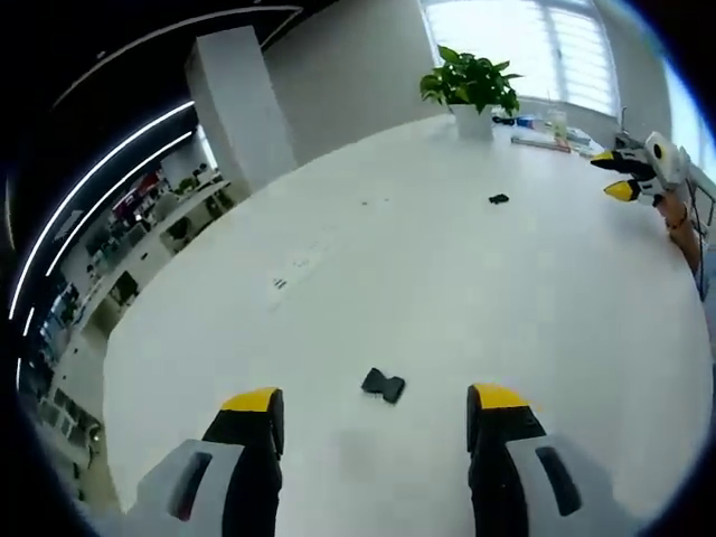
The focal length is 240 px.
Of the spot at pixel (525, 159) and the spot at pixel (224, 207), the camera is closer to the spot at pixel (525, 159).
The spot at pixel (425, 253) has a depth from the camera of 26.1 centimeters.
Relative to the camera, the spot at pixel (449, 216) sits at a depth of 30.7 centimeters.
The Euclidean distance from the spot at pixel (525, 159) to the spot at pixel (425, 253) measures 45.4 centimeters.
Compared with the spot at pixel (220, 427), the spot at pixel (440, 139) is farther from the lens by 62.2 centimeters.
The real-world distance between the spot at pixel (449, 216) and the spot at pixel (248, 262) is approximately 32.0 centimeters.
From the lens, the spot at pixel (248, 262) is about 35.7 centimeters away.
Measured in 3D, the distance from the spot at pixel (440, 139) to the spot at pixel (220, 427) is 88.3 centimeters.
